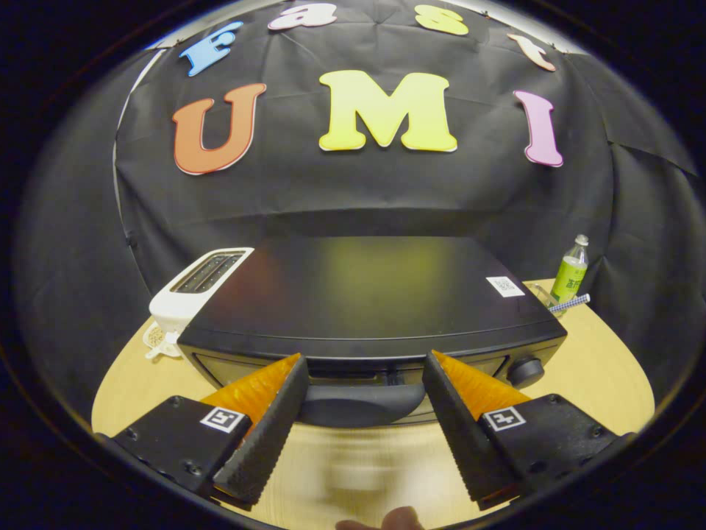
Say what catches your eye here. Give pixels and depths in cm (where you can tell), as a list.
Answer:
- green bottle (571,271)
- wooden table (596,369)
- black toaster oven (361,294): 20.3 cm
- white toaster (200,291): 27.5 cm

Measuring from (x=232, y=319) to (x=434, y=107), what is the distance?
669 mm

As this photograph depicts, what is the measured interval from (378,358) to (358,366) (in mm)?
15

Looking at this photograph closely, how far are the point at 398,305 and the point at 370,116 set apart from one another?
0.544 metres

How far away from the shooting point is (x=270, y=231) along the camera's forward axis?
1.956 feet

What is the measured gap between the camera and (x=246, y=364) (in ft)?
0.490

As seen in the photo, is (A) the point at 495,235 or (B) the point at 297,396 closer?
(B) the point at 297,396

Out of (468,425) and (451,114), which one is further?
(451,114)

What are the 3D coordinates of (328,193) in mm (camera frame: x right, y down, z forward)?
(-63, -201, 562)

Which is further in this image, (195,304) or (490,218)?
(490,218)

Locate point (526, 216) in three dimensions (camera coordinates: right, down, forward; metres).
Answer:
(0.532, -0.175, 0.570)

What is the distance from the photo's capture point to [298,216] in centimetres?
58.4

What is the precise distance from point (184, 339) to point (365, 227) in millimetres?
513

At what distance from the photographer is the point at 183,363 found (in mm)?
322

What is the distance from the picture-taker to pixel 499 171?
51.5cm

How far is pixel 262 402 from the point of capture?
85 mm

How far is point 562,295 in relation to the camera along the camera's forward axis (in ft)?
1.191

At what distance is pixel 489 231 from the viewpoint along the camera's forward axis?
59.9 cm
